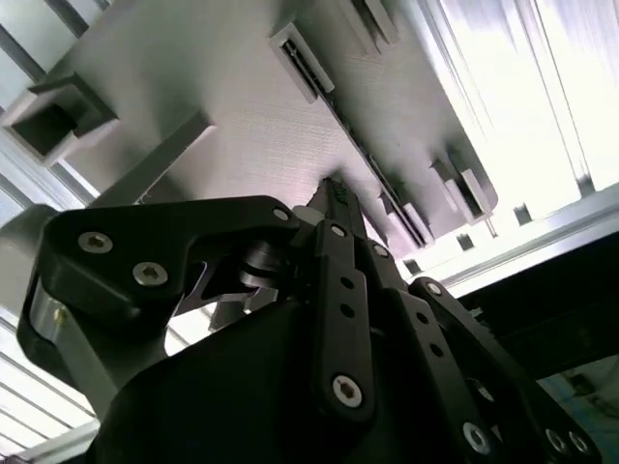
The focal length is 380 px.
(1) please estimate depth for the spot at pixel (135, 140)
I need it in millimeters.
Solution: 227 mm
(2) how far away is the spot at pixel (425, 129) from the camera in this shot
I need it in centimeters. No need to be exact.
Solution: 22 cm
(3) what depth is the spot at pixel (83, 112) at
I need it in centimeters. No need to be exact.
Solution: 21 cm
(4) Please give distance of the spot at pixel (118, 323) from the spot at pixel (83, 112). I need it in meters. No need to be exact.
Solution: 0.18 m
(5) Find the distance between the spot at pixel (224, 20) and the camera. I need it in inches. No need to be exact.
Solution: 8 in
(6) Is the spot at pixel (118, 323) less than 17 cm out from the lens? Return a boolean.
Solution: true
